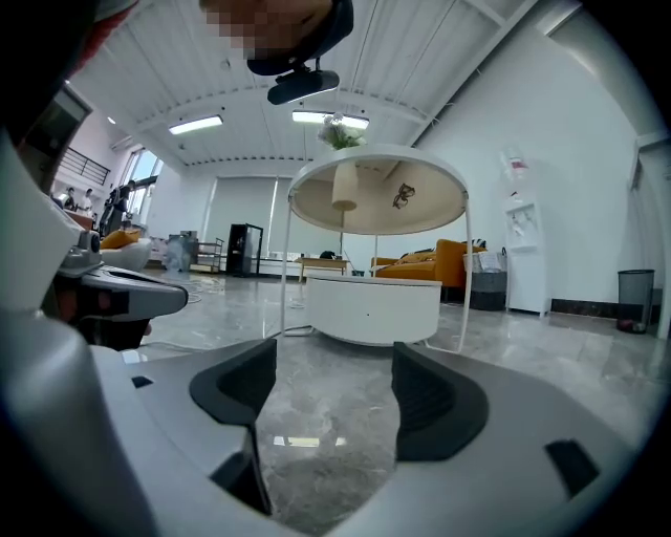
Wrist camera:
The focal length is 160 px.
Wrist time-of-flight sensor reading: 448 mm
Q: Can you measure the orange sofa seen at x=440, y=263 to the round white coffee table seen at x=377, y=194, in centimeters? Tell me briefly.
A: ~106.1 cm
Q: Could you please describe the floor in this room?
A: The floor is a shiny grey surface with a marbled look.
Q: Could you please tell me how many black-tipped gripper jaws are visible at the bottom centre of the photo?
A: Two gripper jaws.
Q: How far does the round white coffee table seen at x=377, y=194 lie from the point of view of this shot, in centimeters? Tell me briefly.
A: Its depth is about 46.8 cm.
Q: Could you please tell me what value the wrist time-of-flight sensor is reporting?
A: The wrist time-of-flight sensor is reporting 448 mm.
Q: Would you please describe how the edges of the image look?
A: The corners are dark and the view is curved, as if taken through a fisheye lens.
